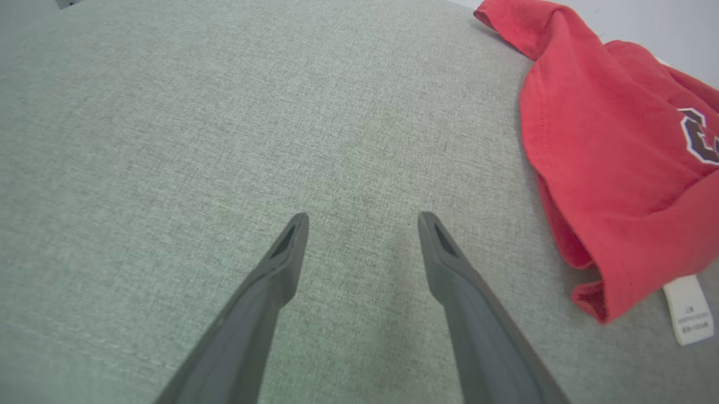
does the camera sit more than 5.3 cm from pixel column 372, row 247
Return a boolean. true
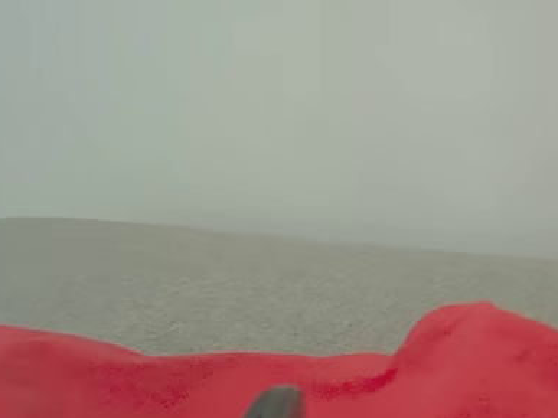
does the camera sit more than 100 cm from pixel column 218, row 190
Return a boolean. false
